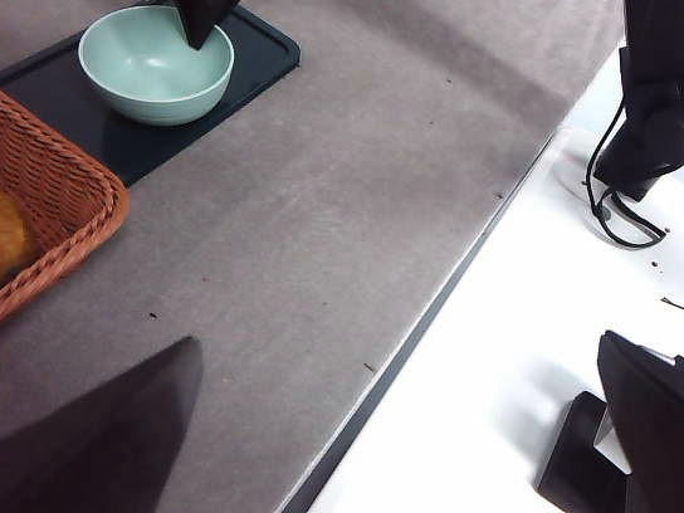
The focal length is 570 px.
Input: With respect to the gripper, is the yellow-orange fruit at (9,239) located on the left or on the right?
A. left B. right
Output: A
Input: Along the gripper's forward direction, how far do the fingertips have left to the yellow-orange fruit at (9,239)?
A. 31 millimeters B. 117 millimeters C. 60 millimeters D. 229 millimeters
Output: D
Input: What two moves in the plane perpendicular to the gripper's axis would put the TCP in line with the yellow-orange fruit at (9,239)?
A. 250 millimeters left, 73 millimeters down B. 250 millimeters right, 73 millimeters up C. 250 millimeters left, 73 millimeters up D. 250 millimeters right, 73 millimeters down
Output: A
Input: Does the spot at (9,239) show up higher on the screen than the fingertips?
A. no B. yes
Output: B
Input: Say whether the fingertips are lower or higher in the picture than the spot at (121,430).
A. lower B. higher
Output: B
